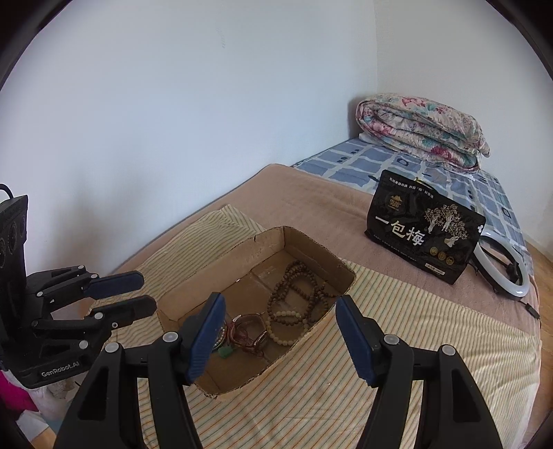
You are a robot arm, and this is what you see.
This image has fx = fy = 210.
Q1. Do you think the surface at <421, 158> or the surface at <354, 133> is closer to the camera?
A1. The surface at <421, 158>

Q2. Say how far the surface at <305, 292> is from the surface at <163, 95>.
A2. 49.3 cm

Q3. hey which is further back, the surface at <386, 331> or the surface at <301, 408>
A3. The surface at <386, 331>

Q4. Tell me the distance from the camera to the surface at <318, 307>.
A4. 30.8 cm

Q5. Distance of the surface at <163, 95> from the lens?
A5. 33.2 cm

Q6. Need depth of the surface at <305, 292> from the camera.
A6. 33.3 cm

